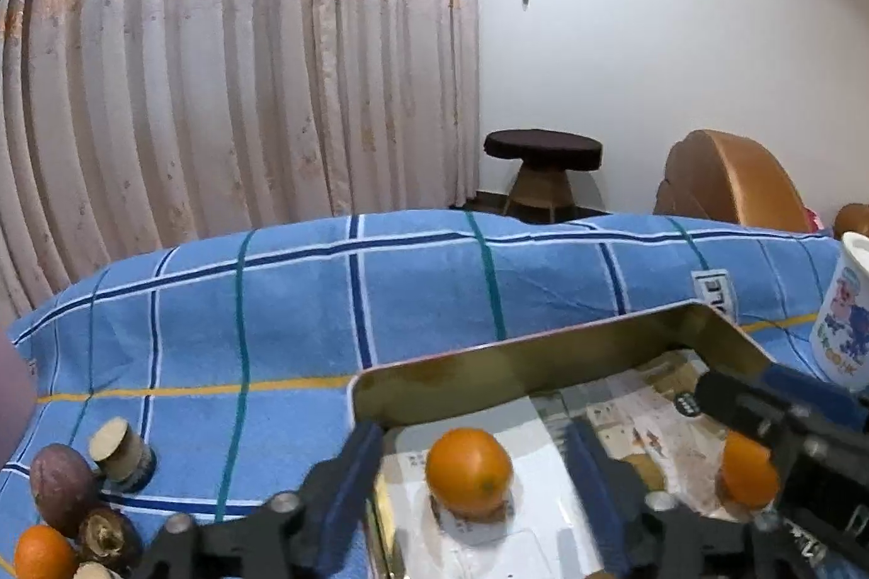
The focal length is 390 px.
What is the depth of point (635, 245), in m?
0.233
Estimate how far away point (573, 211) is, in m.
2.020
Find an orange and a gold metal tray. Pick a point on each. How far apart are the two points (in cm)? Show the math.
Orange: at (469, 479), depth ≈ 13.2 cm
Gold metal tray: at (546, 357), depth ≈ 18.2 cm
Difference in the image plane ≈ 5.5 cm
Depth difference = 18.2 − 13.2 = 5.0 cm
Straight-line distance = √(difference in the image plane² + depth difference²) = √(5.5² + 5.0²) = 7.4 cm
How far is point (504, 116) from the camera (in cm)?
212.3
